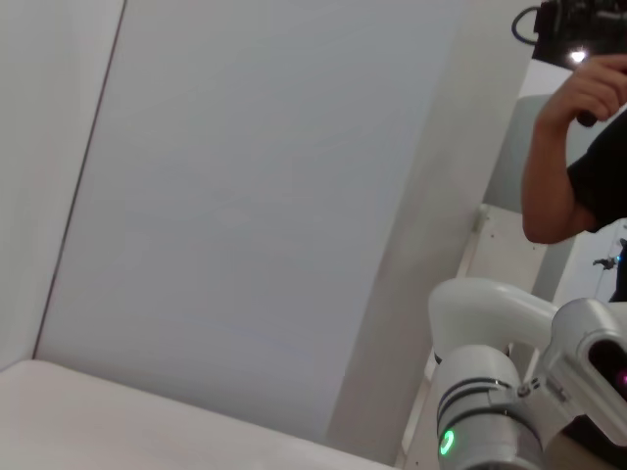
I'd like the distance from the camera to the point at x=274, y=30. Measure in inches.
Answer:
I'd say 29.0 in.
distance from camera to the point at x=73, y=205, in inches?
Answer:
29.8 in.
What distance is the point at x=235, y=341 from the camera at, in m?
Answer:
0.764 m or so.
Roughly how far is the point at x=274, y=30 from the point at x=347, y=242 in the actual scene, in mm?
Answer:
I get 276 mm.
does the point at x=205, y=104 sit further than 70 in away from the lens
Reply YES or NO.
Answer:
NO
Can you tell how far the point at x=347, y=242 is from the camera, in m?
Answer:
It's about 0.752 m away.
